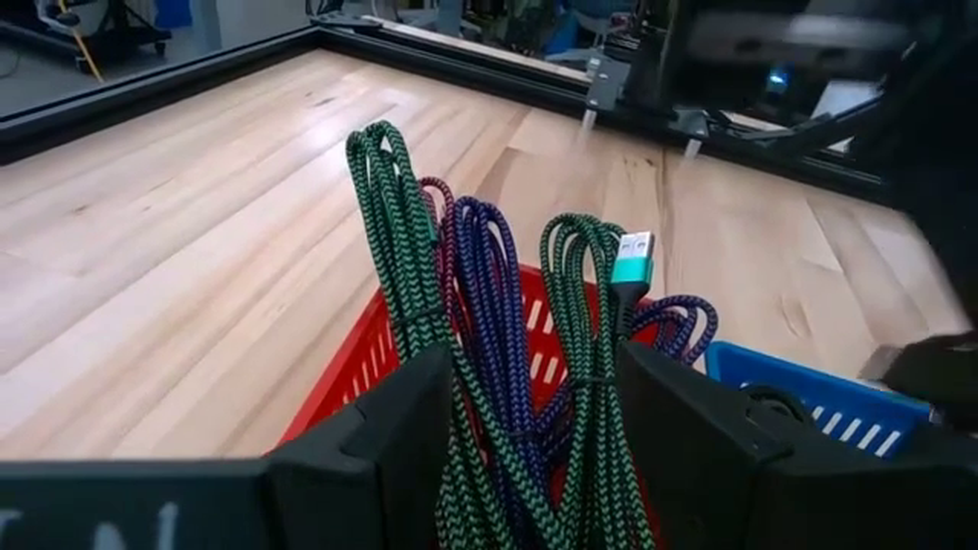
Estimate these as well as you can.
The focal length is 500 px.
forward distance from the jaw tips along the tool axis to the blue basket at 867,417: 6 cm
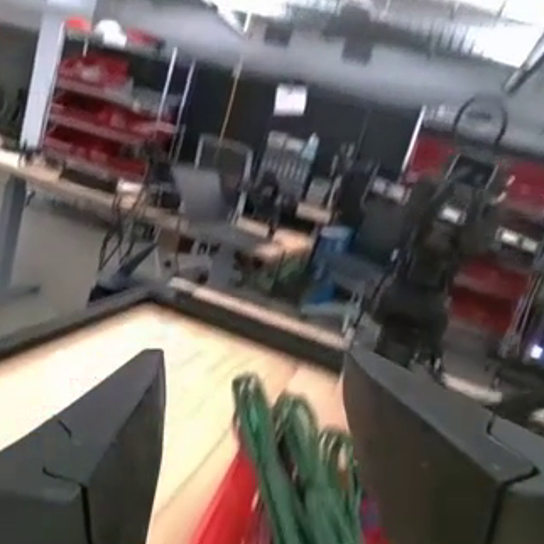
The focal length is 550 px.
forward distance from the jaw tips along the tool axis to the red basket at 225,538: 16 cm
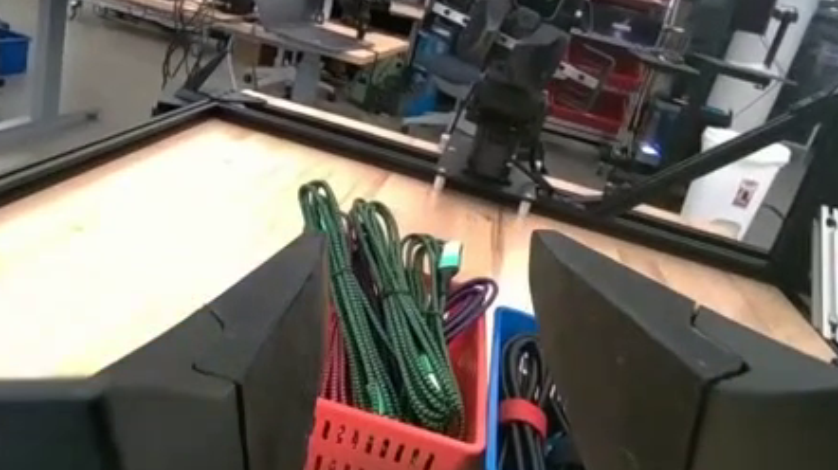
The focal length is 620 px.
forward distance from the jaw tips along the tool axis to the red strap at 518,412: 15 cm
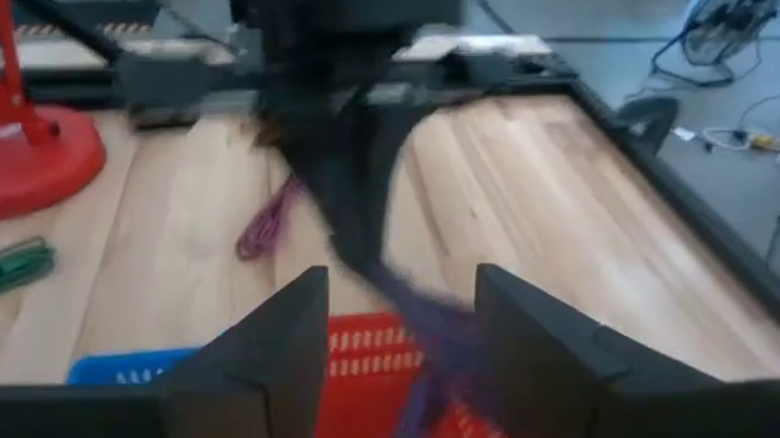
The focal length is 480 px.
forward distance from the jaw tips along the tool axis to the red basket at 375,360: 16 cm
